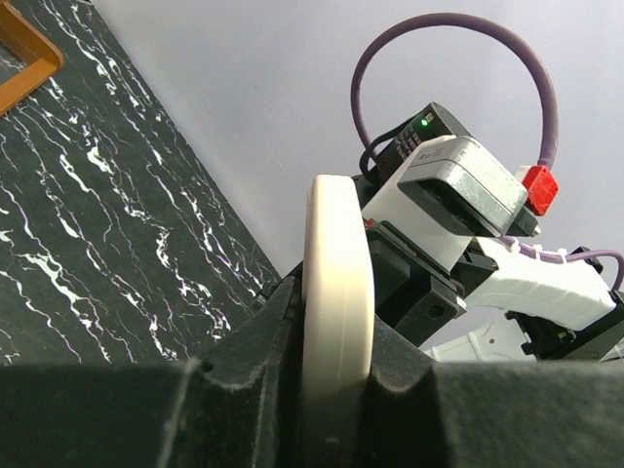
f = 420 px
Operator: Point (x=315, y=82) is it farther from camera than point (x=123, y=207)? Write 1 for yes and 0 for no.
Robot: 1
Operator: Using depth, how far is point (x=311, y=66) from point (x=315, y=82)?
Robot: approx. 2.7 cm
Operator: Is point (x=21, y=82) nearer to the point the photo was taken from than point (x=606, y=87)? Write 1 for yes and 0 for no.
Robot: 1
